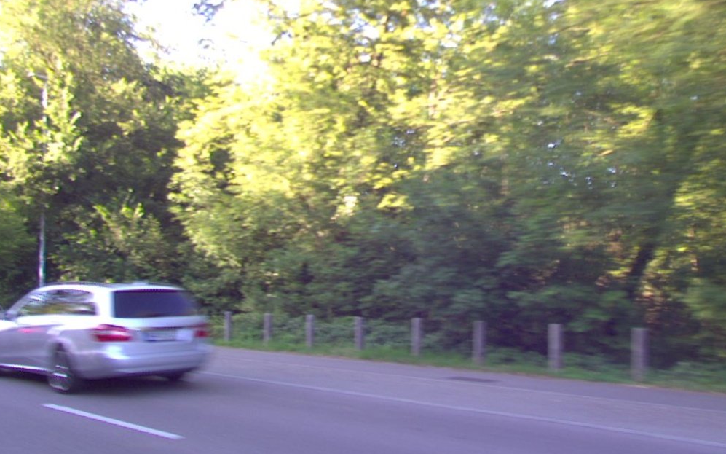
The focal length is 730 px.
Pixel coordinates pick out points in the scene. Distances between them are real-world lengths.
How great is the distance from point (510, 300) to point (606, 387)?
3.79 metres

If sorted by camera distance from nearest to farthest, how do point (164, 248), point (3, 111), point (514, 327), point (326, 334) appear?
point (514, 327)
point (326, 334)
point (164, 248)
point (3, 111)

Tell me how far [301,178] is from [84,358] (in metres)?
11.7

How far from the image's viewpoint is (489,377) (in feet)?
40.4

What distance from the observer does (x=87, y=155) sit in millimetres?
26420

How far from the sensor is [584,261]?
14.9 metres

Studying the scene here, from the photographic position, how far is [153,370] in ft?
27.6

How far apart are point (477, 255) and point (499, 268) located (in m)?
0.52

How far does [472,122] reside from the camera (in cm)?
1976

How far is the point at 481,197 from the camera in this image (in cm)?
1565

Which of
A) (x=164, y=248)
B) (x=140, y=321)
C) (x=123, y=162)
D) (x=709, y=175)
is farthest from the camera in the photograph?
(x=123, y=162)

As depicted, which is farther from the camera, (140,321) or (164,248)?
(164,248)

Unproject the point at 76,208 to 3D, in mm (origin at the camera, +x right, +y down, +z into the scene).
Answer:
(-10015, -590, 26351)

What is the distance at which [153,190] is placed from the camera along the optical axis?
107ft

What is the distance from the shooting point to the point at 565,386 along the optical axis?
10743mm

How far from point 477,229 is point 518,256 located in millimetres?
983

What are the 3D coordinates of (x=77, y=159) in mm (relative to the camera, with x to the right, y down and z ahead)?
(-9870, -2229, 26107)

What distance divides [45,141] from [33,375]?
16.7 metres

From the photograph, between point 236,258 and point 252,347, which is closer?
point 252,347

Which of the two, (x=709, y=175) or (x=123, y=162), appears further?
(x=123, y=162)

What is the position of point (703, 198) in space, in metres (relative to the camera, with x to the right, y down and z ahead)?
(6.40, -0.53, 13.29)

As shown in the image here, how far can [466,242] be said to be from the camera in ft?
47.5

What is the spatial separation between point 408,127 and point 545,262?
11825mm
